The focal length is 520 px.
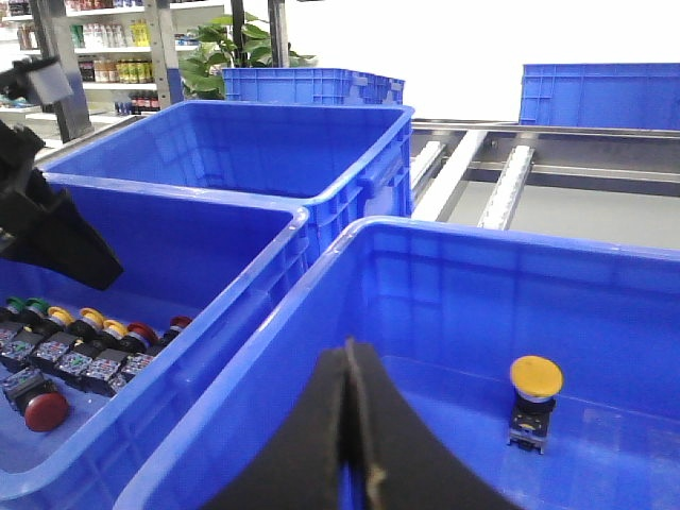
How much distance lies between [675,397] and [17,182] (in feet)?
1.683

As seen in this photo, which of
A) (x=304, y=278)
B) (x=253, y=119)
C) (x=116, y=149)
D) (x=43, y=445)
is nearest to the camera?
(x=304, y=278)

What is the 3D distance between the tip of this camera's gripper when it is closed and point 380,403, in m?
0.030

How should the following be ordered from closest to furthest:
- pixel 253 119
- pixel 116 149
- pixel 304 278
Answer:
pixel 304 278
pixel 116 149
pixel 253 119

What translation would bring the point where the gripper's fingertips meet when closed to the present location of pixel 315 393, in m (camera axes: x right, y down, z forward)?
(-0.007, -0.006, -0.025)

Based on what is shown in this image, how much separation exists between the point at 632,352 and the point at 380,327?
0.710 ft

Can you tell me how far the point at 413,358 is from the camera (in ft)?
1.739

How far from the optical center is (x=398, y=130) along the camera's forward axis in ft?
2.225

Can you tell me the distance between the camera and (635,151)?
0.964 meters

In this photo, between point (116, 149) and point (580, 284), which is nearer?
point (580, 284)

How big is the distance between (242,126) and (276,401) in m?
0.607

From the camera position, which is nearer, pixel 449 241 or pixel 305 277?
pixel 305 277

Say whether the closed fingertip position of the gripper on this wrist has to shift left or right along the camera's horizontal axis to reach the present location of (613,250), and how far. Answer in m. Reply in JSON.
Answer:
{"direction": "right", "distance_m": 0.202}

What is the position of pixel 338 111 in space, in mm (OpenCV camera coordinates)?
(2, -197, 784)

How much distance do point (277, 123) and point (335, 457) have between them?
0.804 m

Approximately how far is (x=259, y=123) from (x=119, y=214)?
1.061ft

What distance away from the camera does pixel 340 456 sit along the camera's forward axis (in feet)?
0.257

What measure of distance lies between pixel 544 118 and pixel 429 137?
1.408 ft

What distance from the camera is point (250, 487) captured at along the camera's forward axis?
6.6cm

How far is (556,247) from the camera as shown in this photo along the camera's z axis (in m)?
0.405

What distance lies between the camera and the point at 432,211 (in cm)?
78.6

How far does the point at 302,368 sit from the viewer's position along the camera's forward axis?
391 mm

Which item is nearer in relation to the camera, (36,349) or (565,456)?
(565,456)

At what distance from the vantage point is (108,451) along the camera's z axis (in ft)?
0.997

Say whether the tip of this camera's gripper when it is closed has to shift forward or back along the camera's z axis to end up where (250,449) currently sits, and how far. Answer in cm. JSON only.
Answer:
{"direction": "forward", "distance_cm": 22.1}

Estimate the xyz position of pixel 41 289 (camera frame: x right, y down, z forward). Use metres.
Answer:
(-0.394, 0.062, 0.706)

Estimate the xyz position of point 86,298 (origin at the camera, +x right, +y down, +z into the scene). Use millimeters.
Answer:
(-327, 72, 689)
